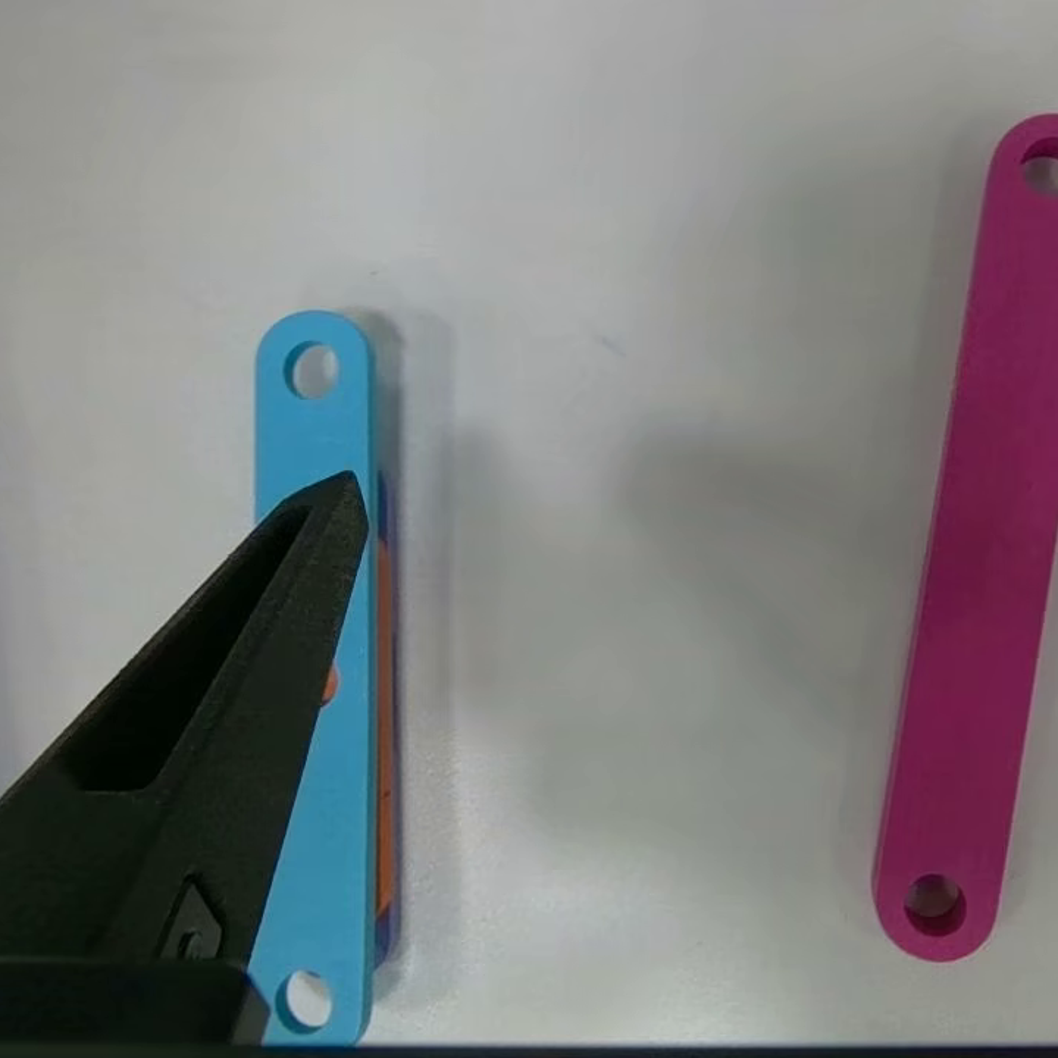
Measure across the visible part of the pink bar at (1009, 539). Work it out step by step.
True size ≈ 1.7 cm
Edges: (931, 527), (1053, 546)
Size in pixels = √((1053 - 931)² + (546 - 527)²) = 123 px
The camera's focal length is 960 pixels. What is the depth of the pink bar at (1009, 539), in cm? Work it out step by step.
Distance from the camera = focal length × true size / size in pixels = 960 × 1.7 / 123 = 13.3 cm
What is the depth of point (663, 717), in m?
0.155
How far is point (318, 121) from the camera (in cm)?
17.1
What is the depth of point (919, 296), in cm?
15.3
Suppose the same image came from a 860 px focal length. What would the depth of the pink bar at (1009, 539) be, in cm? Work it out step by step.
Distance from the camera = focal length × true size / size in pixels = 860 × 1.7 / 123 = 11.9 cm
